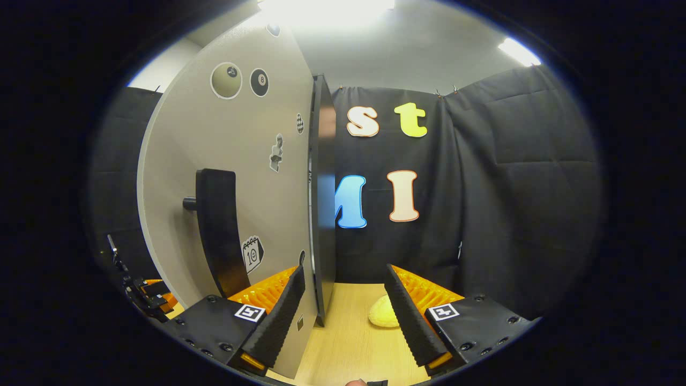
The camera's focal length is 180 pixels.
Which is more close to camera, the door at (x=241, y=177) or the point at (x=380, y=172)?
The door at (x=241, y=177) is closer.
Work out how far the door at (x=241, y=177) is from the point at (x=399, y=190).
Around 77.5 centimeters.
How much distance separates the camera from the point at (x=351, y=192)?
Around 82.1 centimeters.
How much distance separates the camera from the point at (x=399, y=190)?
About 81.8 centimeters from the camera.
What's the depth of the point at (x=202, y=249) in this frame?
The depth is 8.3 centimeters.
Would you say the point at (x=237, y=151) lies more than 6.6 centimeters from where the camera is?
yes
